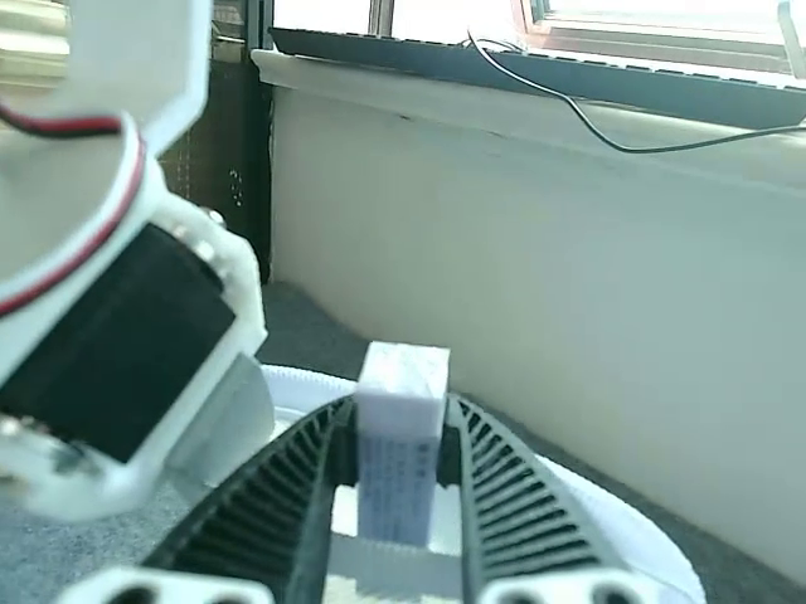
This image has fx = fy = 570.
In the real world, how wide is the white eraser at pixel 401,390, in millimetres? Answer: about 17 millimetres
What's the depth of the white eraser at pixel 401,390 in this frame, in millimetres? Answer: about 113 millimetres
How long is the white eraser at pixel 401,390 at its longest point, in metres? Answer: about 0.046 metres
